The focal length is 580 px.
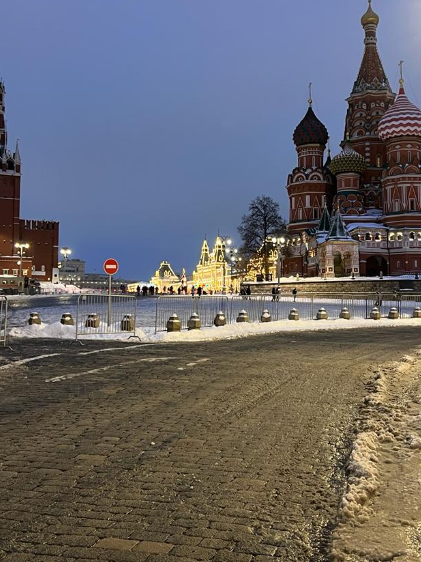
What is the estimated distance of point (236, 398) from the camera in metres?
8.17

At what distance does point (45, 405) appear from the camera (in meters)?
7.63

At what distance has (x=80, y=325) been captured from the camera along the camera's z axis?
2136 centimetres

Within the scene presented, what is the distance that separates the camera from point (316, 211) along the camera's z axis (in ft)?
258

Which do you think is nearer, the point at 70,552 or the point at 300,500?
the point at 70,552

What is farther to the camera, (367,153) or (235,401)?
(367,153)

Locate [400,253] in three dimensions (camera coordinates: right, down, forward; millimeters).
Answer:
(21744, -3152, 66096)

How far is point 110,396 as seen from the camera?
837cm

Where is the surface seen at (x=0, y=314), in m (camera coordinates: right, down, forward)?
(-6.07, 0.96, 16.72)

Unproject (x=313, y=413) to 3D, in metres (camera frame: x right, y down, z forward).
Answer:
(1.27, 1.64, 7.23)

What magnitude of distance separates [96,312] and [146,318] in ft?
14.3

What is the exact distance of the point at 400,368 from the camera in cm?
1055

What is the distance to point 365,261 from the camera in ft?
220

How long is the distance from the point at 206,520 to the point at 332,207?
76199 millimetres

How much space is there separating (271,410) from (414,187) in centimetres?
6683

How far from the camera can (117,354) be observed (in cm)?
1379

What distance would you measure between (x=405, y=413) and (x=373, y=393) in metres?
1.31

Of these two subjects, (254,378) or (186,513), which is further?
(254,378)

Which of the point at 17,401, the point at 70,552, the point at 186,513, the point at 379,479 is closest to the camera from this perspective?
the point at 70,552

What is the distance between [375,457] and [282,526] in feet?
5.70

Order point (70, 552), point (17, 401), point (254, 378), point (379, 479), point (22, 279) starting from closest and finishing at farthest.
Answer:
point (70, 552), point (379, 479), point (17, 401), point (254, 378), point (22, 279)

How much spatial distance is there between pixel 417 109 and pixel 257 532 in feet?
253

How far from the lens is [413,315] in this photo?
31.7 metres
